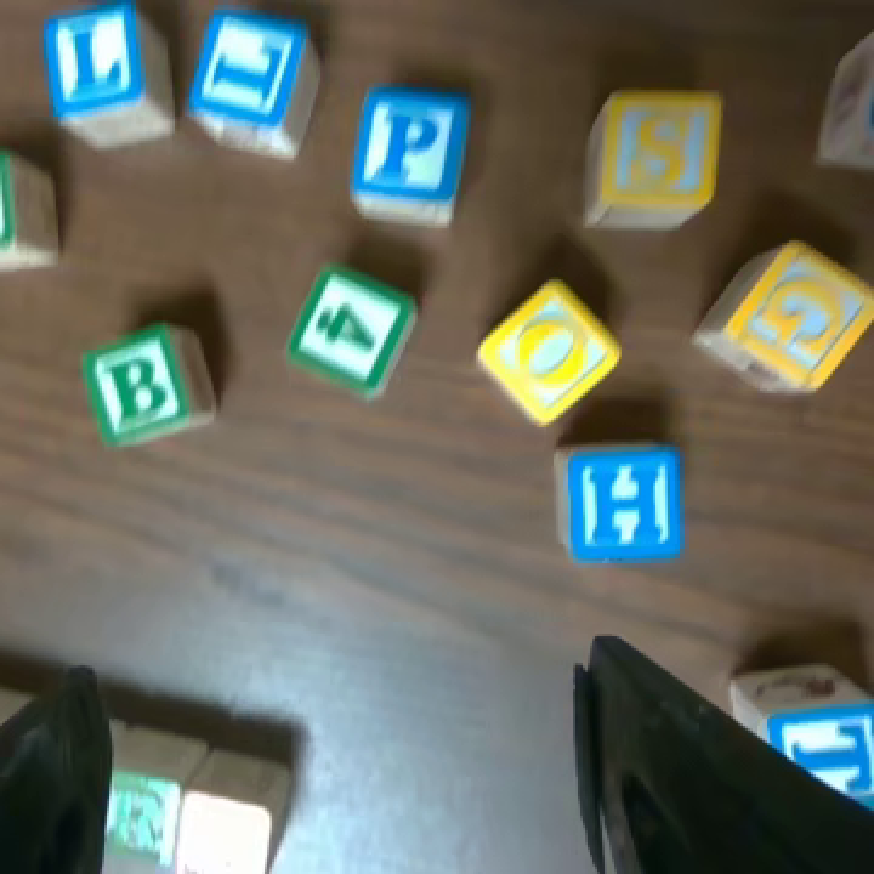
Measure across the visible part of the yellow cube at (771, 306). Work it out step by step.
True size ≈ 3.5 cm
Edge pixels: (733, 279), (841, 357)
Size in the image = √((841 - 733)² + (357 - 279)²) = 133 px
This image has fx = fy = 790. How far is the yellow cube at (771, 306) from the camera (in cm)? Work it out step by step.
Distance = focal length × true size / size in the image = 790 × 3.5 / 133 = 20.8 cm
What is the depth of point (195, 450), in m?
0.273
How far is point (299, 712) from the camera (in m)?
0.272
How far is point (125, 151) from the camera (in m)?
0.272
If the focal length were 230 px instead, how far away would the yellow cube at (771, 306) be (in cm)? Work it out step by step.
Distance = focal length × true size / size in the image = 230 × 3.5 / 133 = 6.1 cm
